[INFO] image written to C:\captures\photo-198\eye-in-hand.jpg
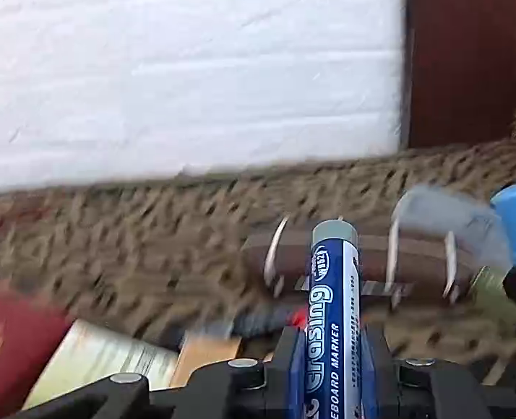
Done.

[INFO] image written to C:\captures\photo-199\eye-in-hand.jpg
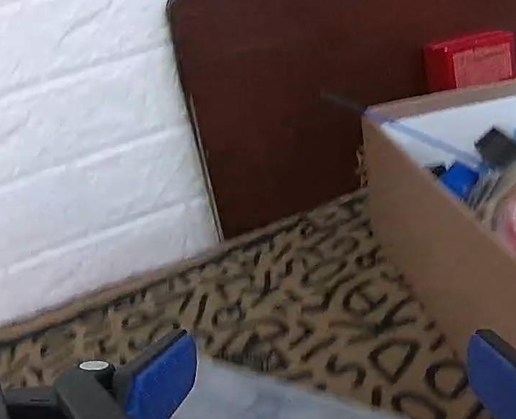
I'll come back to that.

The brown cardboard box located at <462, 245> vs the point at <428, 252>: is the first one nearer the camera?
Yes

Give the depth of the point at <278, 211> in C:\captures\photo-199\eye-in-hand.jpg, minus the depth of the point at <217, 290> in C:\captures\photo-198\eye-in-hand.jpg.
16.4 centimetres

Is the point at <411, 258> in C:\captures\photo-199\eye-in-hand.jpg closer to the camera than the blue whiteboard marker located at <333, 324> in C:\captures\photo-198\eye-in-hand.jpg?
No

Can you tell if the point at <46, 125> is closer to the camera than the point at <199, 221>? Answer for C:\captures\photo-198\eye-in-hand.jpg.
No

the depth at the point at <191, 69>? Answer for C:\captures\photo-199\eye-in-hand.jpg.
~45.3 centimetres

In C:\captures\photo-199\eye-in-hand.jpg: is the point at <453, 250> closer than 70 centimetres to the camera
Yes

